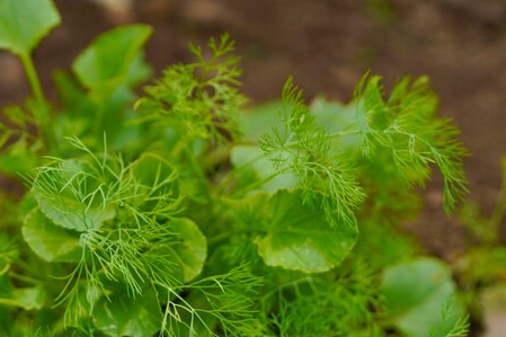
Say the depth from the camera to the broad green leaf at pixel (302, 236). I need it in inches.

21.6

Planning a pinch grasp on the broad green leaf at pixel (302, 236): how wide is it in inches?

1.5

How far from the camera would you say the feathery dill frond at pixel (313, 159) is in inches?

21.5

